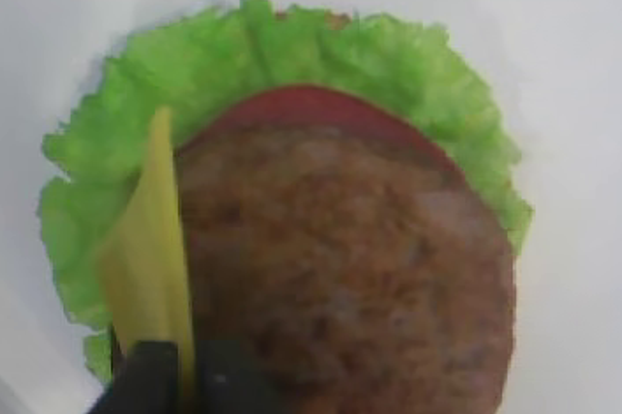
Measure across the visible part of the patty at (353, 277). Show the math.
True size ≈ 8.7 cm
Opposite edges: (201, 137), (495, 408)
Apparent size = √((495 − 201)² + (408 − 137)²) = 400 px
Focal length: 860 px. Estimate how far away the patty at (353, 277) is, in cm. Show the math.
Distance = focal length × true size / apparent size = 860 × 8.7 / 400 = 18.7 cm
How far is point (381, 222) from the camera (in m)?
0.183
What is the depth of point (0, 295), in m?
0.258
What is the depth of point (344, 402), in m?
0.191
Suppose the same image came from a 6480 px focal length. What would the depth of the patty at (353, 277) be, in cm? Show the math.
Distance = focal length × true size / apparent size = 6480 × 8.7 / 400 = 140.9 cm
